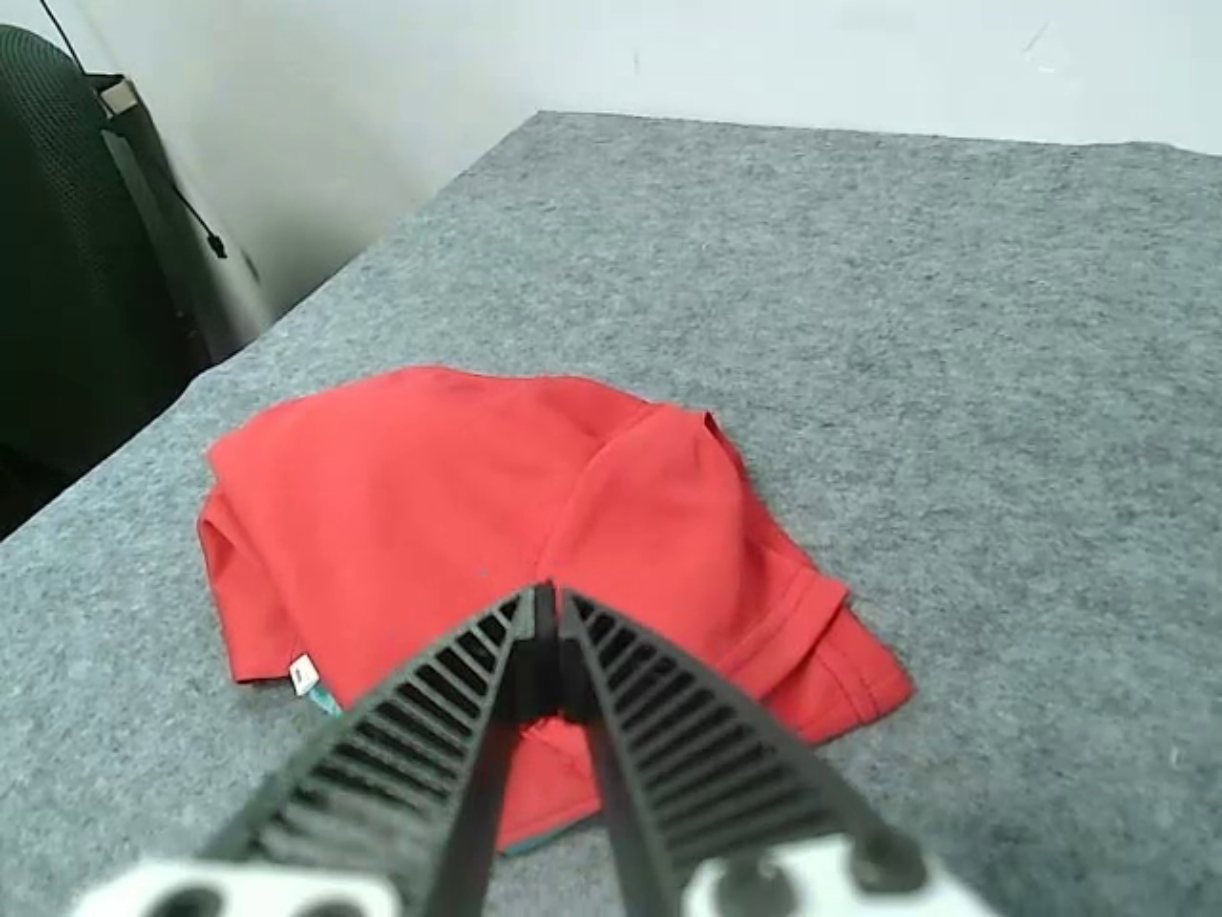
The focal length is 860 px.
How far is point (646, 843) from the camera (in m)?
0.08
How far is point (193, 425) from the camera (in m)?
0.43
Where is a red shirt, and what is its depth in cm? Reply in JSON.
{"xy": [499, 497], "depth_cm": 28.0}
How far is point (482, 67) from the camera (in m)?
0.62
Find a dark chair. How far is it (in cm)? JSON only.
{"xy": [77, 251], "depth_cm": 51.9}
